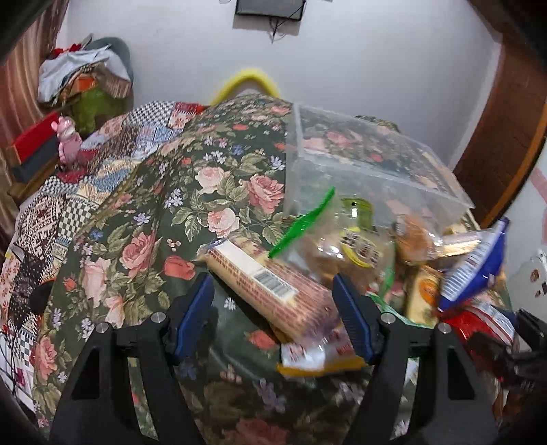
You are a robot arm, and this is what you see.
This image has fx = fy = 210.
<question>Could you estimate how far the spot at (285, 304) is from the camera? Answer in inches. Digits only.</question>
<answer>4.8</answer>
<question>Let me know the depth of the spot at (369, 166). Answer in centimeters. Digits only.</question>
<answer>32.0</answer>
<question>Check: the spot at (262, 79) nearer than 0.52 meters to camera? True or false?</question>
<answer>false</answer>
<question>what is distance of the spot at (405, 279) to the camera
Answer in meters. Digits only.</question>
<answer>0.179</answer>
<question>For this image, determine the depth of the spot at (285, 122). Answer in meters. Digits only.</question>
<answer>0.375</answer>
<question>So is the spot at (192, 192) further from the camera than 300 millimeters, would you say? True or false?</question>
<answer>false</answer>
